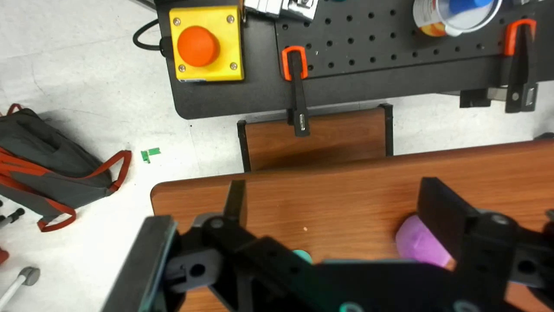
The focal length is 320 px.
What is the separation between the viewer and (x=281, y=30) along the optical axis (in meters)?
0.38

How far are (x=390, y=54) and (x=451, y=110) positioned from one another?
2.885 ft

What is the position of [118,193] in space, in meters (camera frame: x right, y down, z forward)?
(-0.613, 0.140, 1.225)

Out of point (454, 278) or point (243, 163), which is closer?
point (454, 278)

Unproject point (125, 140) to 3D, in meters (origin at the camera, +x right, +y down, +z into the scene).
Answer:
(-0.555, -0.062, 1.163)

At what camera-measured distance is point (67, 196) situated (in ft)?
3.60

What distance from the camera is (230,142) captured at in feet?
3.80

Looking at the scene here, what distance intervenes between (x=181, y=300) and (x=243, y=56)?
331 millimetres

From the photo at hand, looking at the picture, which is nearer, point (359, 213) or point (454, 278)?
point (454, 278)

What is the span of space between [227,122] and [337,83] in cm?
78.1

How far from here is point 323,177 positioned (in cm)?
39.8

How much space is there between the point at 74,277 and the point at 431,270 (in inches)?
63.55

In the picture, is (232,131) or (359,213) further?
(232,131)

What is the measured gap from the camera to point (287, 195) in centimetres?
40.3

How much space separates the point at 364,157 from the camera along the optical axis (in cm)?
107.0

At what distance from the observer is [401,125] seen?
3.725 ft

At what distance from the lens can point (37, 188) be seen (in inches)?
41.15
